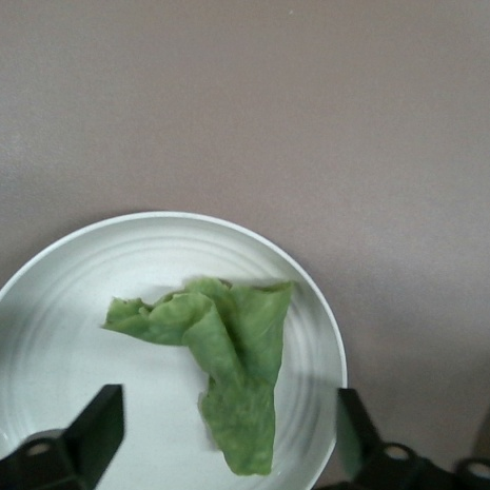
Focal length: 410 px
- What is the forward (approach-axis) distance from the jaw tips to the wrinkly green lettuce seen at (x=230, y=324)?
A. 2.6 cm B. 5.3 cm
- B
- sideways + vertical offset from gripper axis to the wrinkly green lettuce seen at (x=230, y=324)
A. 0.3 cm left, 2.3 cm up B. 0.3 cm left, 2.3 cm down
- A
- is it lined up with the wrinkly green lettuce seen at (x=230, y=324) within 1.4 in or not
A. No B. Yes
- B
